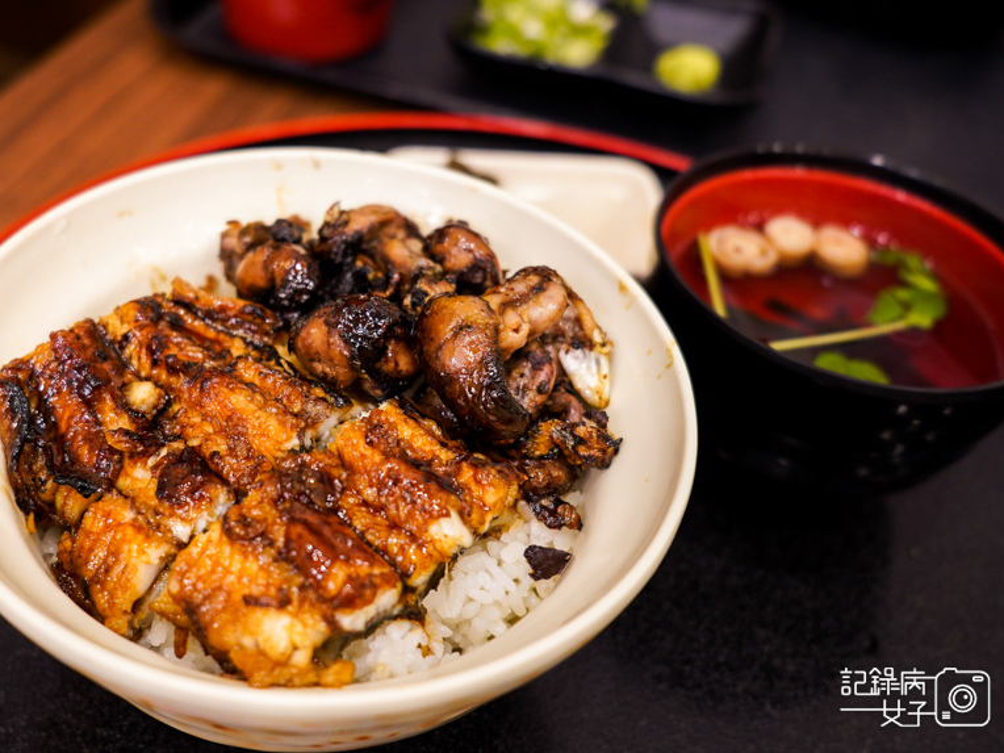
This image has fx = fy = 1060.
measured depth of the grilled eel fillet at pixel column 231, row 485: 23 cm
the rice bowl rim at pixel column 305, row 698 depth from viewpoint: 19 cm
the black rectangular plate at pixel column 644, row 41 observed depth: 51 cm
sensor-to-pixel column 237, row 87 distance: 47 cm
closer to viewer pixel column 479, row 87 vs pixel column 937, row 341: pixel column 937, row 341
